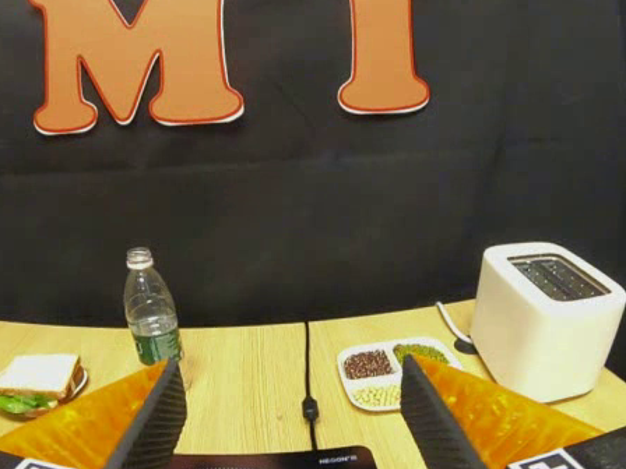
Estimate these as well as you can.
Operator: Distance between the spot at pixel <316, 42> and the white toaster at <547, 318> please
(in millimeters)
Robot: approximately 562mm
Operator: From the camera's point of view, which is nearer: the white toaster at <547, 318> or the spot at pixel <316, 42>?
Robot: the white toaster at <547, 318>
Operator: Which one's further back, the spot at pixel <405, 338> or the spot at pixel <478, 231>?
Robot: the spot at pixel <478, 231>
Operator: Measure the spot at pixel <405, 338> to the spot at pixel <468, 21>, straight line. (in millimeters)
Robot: approximately 610mm
